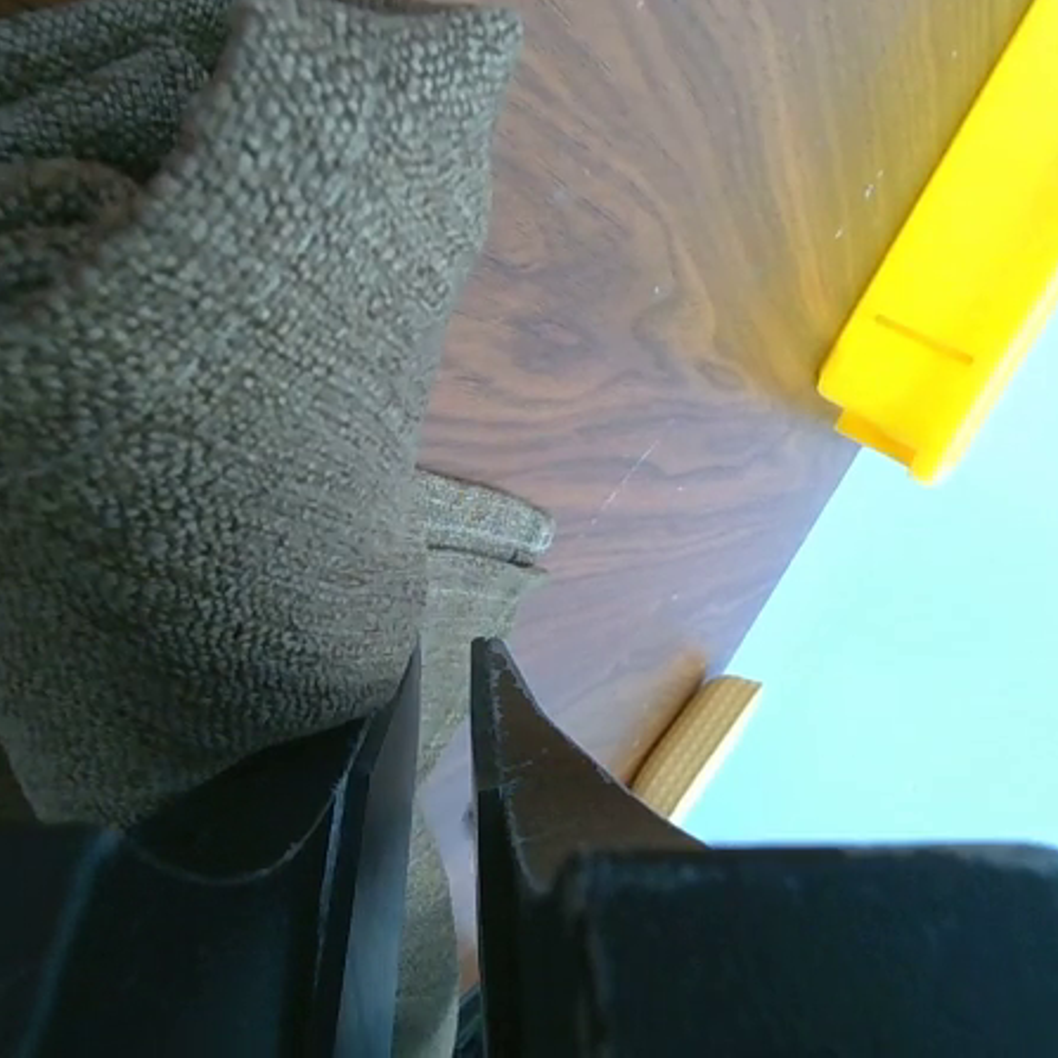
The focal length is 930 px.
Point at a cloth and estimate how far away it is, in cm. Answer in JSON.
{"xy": [138, 247], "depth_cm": 6.5}
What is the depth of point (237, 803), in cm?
7.9
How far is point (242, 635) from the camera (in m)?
0.09
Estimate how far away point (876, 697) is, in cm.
74.6
